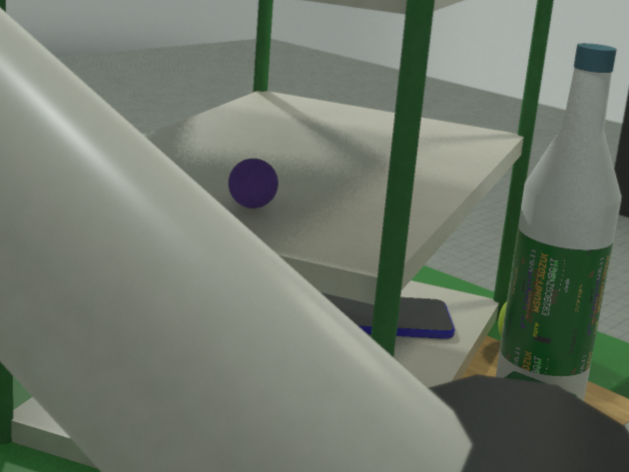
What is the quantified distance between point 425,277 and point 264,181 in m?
0.46

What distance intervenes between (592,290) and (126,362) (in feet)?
2.05

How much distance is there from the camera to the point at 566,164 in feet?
2.55

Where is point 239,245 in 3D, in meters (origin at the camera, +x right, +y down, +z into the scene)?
(-0.019, 0.002, 0.257)

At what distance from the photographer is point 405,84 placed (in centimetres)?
55.1

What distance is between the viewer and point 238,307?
0.24 metres

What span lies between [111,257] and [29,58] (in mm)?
76

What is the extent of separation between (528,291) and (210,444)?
61.7 centimetres

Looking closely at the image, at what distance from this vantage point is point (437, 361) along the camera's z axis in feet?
2.90

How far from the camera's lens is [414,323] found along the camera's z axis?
933 mm

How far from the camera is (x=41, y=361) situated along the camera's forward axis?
0.814 ft

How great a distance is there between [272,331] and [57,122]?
8.3cm

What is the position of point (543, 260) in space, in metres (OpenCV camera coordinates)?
(0.179, 0.020, 0.796)

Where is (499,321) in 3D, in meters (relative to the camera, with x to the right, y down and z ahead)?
(0.171, 0.079, 0.939)

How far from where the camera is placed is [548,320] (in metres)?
0.81

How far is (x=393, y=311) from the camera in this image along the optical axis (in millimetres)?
597

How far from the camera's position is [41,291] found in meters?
0.25
